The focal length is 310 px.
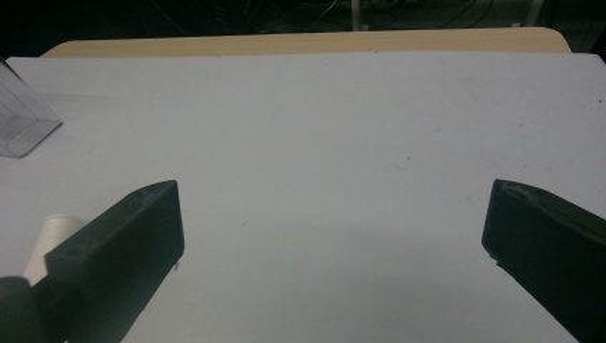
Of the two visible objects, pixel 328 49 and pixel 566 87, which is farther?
pixel 328 49

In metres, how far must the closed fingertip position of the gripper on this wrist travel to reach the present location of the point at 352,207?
0.106

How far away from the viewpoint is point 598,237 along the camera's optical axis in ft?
0.197

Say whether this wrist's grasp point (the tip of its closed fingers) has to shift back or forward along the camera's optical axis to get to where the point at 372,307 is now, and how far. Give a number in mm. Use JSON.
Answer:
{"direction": "forward", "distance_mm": 57}

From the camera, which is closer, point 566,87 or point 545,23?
point 566,87

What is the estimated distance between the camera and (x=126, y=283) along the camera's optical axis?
0.066 meters

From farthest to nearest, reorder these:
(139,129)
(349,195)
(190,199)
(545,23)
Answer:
1. (545,23)
2. (139,129)
3. (190,199)
4. (349,195)

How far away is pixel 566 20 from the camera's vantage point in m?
1.422

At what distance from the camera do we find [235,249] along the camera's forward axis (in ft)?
0.680

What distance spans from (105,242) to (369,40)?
1.310 ft

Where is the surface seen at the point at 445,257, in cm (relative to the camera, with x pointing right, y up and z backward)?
(8.3, -5.1, -18.0)

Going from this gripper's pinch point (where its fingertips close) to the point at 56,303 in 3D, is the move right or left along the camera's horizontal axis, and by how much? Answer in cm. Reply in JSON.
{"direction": "left", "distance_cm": 5.0}

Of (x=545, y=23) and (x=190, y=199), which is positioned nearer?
(x=190, y=199)

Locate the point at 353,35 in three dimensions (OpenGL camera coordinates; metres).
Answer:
(0.068, 0.180, -0.410)

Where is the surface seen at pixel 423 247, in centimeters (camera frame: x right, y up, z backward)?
(7.3, -4.6, -18.6)

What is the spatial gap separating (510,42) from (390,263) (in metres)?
0.312

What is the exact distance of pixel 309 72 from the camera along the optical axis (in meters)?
0.334

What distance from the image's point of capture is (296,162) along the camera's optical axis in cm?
25.1

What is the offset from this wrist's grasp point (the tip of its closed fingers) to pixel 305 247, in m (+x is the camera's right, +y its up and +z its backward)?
(-0.007, -0.043, -0.087)

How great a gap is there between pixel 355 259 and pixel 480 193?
0.095 meters

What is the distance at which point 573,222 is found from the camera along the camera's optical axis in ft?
0.213

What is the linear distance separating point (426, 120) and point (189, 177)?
20.3cm

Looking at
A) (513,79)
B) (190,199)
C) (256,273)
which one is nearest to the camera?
(256,273)

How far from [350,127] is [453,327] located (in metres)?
0.164

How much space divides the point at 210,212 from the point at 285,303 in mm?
92

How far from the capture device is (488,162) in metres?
0.219

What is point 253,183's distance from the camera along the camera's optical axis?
24.3 centimetres
